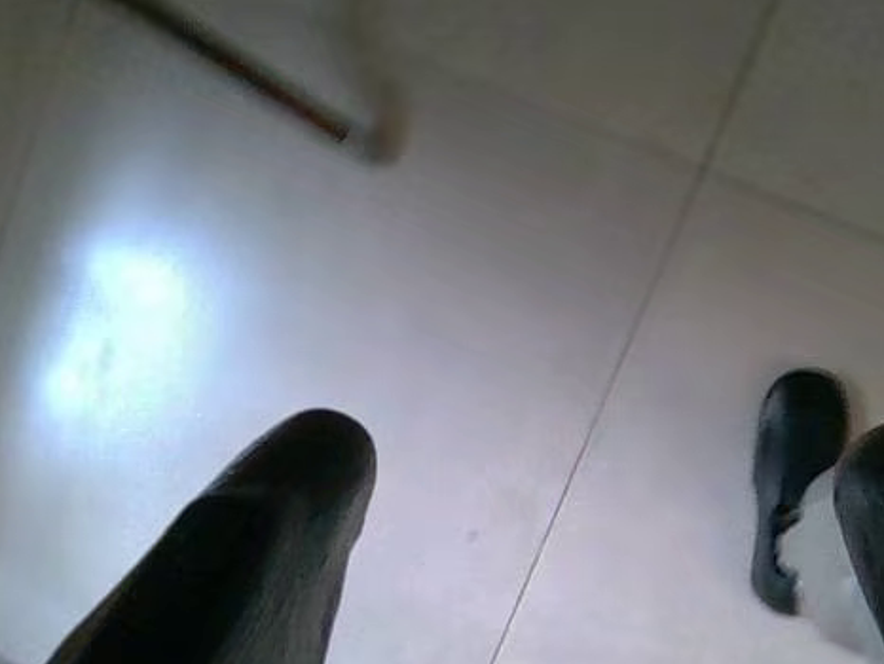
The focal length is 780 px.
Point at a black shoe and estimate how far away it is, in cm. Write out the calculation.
Location: (791, 475)
Endpoints: (760, 598), (817, 370)
Size in the image = sqrt((817 - 760)^2 + (598 - 370)^2) = 235 px
True size ≈ 18.6 cm
Distance = focal length * true size / size in the image = 780 * 18.6 / 235 = 61.7 cm
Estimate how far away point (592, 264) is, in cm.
62.6
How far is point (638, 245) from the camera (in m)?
0.619
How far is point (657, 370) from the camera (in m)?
0.626
